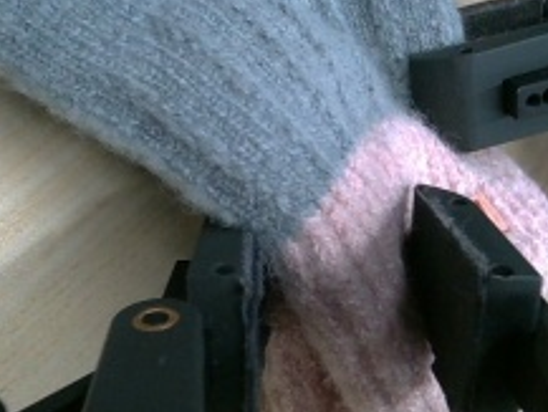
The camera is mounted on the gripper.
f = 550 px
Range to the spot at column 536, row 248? 10.9 cm
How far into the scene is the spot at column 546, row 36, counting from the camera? 11.3 cm
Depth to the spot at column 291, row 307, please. 8.5 cm
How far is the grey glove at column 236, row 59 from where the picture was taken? 8.2 cm
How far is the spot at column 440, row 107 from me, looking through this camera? 12.2 cm
